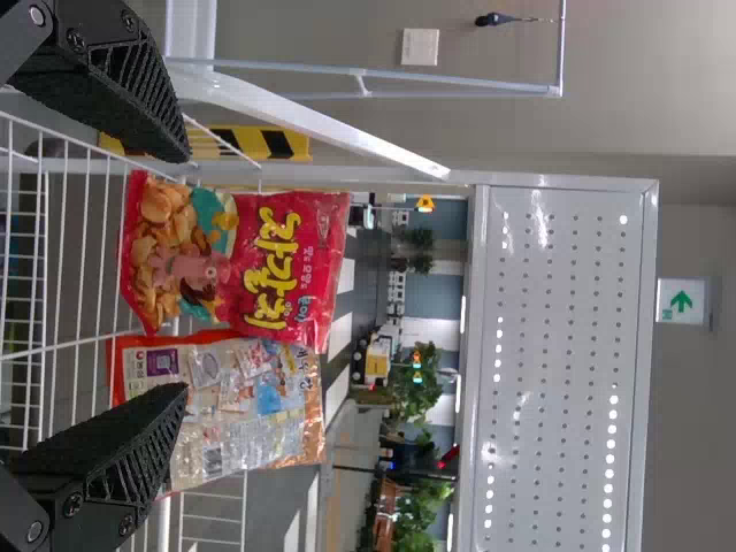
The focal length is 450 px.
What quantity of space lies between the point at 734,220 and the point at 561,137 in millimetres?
1314

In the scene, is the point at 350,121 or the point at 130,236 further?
the point at 350,121

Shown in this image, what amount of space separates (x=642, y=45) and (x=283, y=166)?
1.431m

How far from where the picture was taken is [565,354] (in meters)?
0.483

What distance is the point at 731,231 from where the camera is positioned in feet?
6.978

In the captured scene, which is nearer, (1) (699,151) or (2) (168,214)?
(2) (168,214)

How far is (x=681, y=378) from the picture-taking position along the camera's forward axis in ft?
7.266

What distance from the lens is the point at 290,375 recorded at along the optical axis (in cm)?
49.2

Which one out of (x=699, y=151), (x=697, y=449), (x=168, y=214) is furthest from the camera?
(x=697, y=449)

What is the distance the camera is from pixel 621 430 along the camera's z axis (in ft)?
1.570

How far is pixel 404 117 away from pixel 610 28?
0.701 m

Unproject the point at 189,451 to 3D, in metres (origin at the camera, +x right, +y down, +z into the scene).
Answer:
(-0.174, 0.176, 0.439)

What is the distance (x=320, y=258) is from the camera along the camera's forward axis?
469mm

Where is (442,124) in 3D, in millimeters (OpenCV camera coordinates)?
(248, -486, 1490)

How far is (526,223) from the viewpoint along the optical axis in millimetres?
487

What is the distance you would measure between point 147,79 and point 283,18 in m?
1.696

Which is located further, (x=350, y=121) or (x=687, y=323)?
(x=687, y=323)

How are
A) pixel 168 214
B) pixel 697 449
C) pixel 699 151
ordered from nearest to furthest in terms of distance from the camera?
pixel 168 214
pixel 699 151
pixel 697 449

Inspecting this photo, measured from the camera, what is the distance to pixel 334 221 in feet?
1.588

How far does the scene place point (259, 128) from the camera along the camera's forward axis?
1.571 metres

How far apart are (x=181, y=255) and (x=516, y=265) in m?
0.344

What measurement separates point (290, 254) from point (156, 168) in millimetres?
191

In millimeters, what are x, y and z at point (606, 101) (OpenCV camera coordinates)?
(759, -539, 1420)
